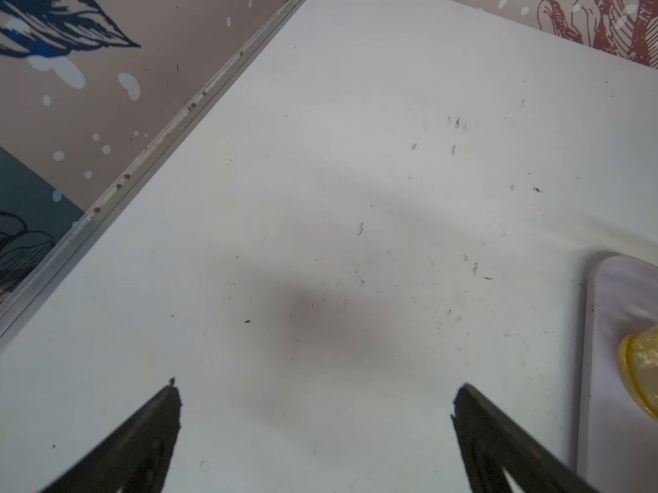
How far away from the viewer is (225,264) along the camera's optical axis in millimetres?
216

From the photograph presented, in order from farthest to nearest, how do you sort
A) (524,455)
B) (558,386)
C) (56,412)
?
(558,386), (56,412), (524,455)

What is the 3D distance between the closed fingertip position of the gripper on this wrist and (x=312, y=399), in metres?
0.10

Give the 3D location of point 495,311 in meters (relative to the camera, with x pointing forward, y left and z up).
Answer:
(0.223, -0.129, -0.047)

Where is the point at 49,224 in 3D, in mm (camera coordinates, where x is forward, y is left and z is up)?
(246, 260, 19)

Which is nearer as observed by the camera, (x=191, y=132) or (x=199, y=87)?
(x=191, y=132)

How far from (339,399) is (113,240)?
0.681 ft

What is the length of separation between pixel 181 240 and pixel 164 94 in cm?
18.9

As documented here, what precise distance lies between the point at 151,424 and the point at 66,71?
276mm

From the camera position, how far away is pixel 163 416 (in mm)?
84

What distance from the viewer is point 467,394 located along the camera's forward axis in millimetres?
92

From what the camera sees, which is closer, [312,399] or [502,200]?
[312,399]

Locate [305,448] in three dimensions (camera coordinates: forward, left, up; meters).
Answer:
(0.177, 0.015, -0.118)

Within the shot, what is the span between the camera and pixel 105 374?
0.591 feet

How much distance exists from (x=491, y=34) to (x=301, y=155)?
0.31 m

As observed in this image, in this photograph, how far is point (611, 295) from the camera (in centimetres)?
23.5

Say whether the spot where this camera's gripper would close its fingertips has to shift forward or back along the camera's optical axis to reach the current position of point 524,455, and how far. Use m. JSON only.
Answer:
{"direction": "back", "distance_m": 0.026}

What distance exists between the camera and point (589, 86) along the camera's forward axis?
342 mm

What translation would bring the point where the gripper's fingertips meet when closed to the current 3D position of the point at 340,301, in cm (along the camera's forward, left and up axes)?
(11.9, -1.3, 1.0)

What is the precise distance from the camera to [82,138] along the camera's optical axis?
0.793 ft

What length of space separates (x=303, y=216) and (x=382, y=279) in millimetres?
82

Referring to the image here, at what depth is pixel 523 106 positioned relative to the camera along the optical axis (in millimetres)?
318

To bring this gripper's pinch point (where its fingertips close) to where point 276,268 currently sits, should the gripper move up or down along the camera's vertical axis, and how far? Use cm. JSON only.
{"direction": "up", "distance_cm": 3.3}

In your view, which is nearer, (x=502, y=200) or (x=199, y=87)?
(x=502, y=200)

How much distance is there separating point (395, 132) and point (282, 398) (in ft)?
0.81

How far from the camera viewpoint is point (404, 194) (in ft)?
0.85

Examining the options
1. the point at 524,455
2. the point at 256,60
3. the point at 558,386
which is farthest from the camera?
the point at 256,60
